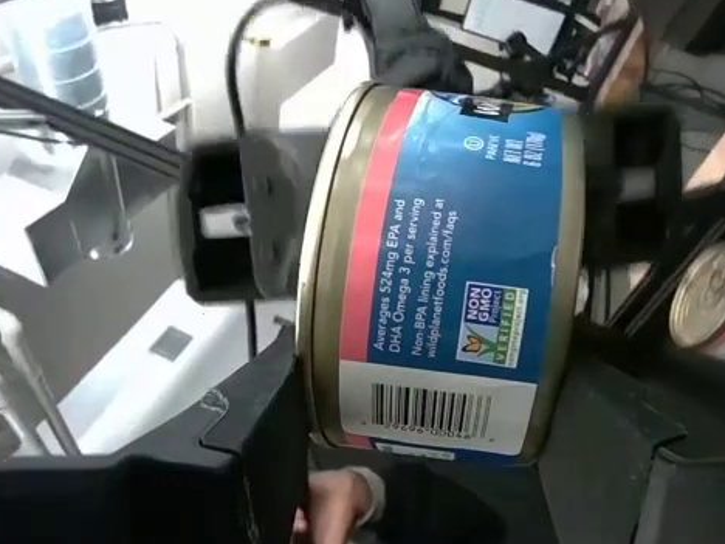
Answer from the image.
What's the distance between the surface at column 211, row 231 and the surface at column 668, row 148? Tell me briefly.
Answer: Looks like 0.172 m.
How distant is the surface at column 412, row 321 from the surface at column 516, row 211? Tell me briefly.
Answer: 0.025 m
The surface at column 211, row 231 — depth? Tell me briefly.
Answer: Around 0.195 m.
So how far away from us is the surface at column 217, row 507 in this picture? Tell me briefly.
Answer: 0.053 m.
